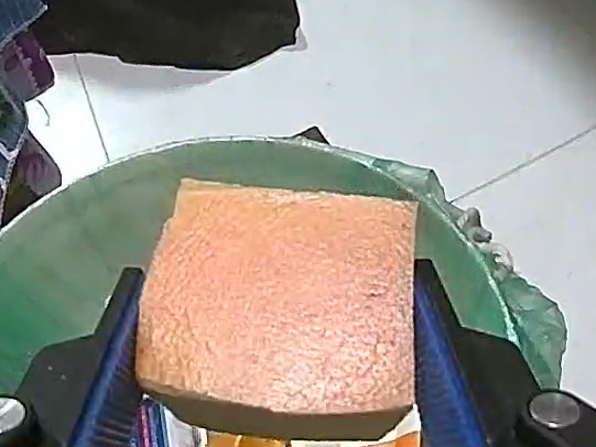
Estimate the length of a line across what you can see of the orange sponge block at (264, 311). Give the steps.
True size ≈ 4.3 cm
Edge pixels: (141, 301), (412, 325)
Apparent size = sqrt((412 - 141)^2 + (325 - 301)^2) = 272 px
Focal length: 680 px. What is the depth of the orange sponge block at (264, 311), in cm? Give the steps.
Depth = focal length * true size / apparent size = 680 * 4.3 / 272 = 10.8 cm
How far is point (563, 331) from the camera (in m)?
0.25
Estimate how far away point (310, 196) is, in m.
0.12
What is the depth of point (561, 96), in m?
0.94
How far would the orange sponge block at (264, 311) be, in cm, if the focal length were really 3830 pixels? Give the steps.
Depth = focal length * true size / apparent size = 3830 * 4.3 / 272 = 60.5 cm
